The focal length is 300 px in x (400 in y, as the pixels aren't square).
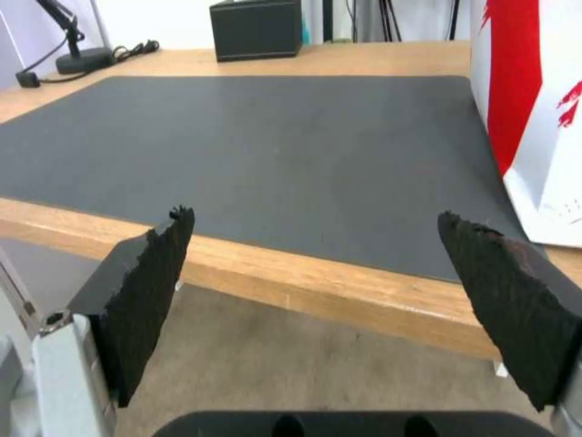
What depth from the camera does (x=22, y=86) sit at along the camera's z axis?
740 millimetres

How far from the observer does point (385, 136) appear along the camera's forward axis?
407mm

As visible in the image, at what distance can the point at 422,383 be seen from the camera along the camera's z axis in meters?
1.006

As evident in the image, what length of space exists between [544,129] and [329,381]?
3.089 ft

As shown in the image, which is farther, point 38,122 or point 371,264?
point 38,122

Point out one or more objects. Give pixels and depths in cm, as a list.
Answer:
- black tissue box [256,27]: 69.3 cm

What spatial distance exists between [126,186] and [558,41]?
435 millimetres

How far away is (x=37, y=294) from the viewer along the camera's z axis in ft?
3.446

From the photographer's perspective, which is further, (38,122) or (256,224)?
(38,122)

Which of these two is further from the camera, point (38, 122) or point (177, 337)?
point (177, 337)

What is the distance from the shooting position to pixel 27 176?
0.416 metres

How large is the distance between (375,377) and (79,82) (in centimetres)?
109.8

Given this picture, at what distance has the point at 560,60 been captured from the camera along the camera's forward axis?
20.0 centimetres

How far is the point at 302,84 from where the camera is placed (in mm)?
578

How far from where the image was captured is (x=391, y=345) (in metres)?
1.105

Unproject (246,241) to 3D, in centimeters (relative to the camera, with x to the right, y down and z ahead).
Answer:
(-4.5, 1.5, 29.0)

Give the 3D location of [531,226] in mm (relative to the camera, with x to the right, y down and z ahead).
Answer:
(192, 3, 239)

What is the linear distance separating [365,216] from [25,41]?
4.452 ft
